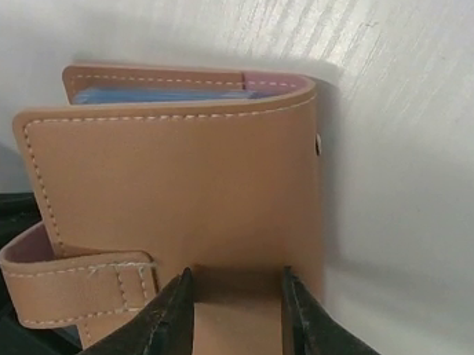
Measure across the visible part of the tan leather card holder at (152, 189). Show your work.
Physical size ≈ 8.6 cm
Edges: (25, 232), (321, 246)
Size in the image = √((321 - 25)² + (246 - 232)²) = 296 px
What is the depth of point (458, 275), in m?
0.144
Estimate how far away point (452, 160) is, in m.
0.130
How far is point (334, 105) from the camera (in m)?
0.137
